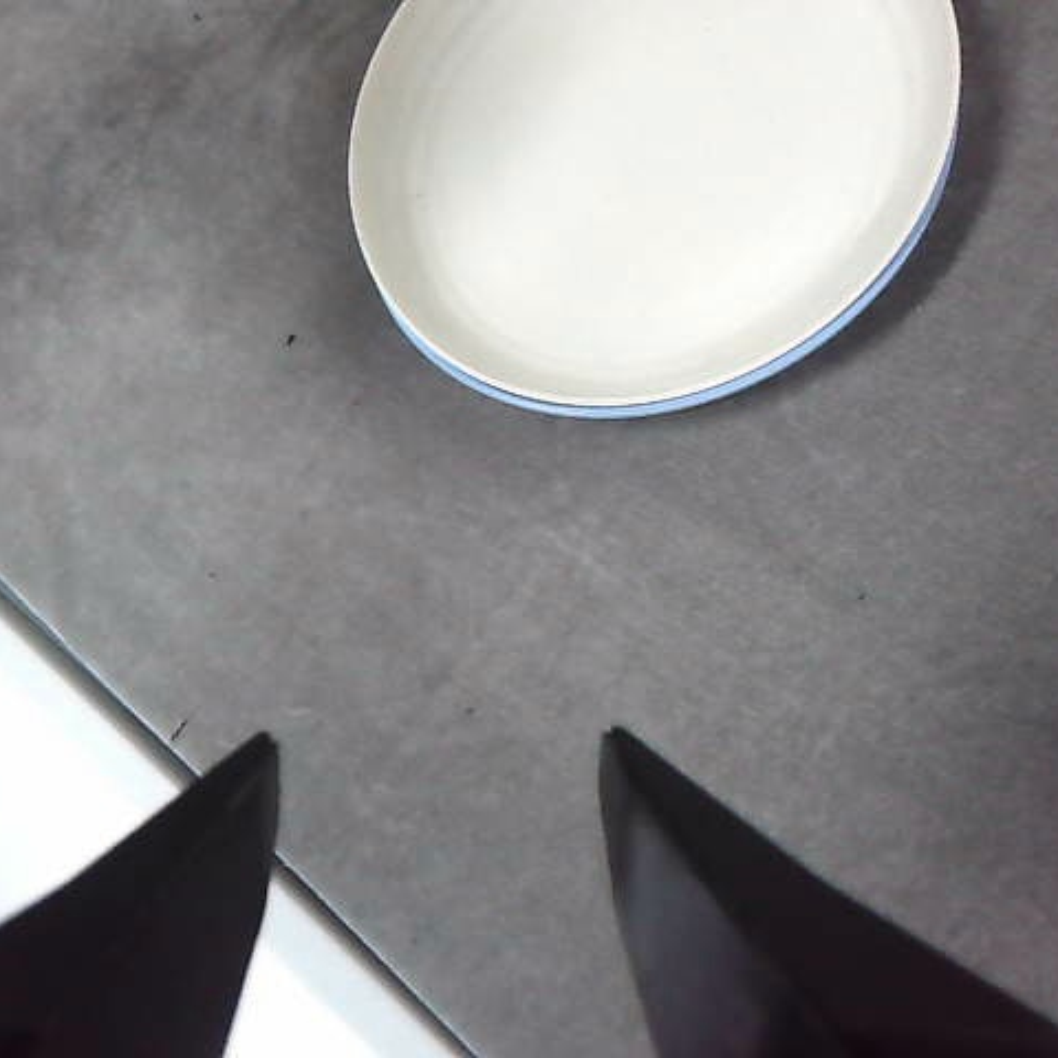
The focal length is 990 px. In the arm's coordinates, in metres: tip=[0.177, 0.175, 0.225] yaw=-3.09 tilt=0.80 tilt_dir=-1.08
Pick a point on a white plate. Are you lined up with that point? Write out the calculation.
White plate: pixel (660, 186)
Where the gripper would land if it went straight down: (700, 832)
Gap right in the image: about 0.006 m (as if seen from straight overhead; perspective puts the point's pixel left of the landing spot)
Gap up in the image: about 0.216 m
Image right, in the arm's axes = (cos(yaw), sin(yaw)) = (cos(-3.09), sin(-3.09)) = (-0.999, -0.052)
Image up, in the arm's axes = (-sin(yaw), cos(yaw)) = (0.052, -0.999)
Move = gap right * image right + gap up * image up = 0.006 * (-0.999, -0.052) + 0.216 * (0.052, -0.999) = (0.005, -0.216) m
Target = tip + move = (0.177, 0.175) + (0.005, -0.216) = (0.182, -0.041) m
Distance to move = sqrt(0.005^2 + (-0.216)^2) = 0.216 m
Lined up (within 0.02 m)? 0.216 >= 0.02, so no
